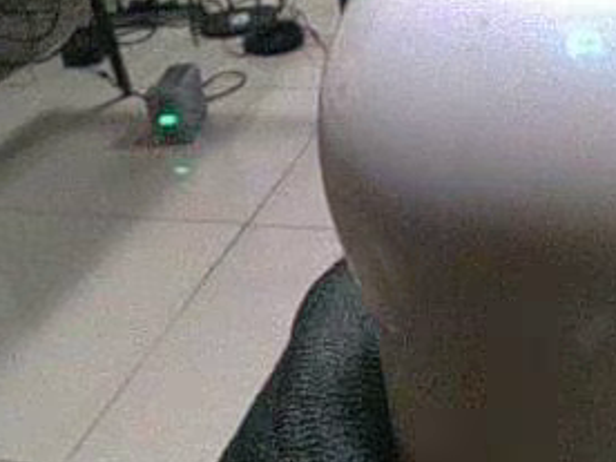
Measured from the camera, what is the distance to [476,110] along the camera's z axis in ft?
0.19

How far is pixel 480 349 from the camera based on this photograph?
0.179 ft

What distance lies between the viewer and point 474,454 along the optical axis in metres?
0.06

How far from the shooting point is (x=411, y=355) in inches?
2.23

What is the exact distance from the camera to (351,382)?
0.218ft

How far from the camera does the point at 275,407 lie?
7.0 centimetres
